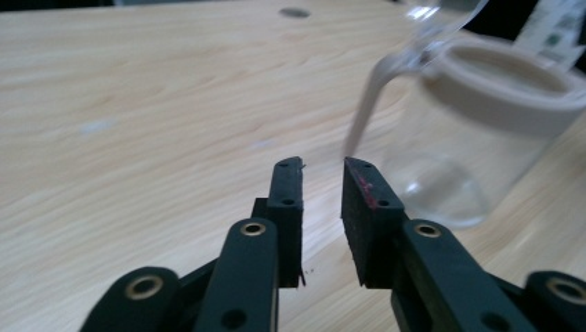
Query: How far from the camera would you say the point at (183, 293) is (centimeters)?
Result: Its depth is about 7 centimeters.
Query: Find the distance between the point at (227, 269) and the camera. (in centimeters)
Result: Close to 6 centimeters.
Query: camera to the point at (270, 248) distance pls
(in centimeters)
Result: 7 centimeters from the camera.
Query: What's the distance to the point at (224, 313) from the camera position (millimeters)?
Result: 52 millimeters from the camera.
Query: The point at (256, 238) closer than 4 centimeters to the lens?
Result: no
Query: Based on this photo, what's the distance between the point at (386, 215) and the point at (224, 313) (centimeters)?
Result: Estimated: 4 centimeters.
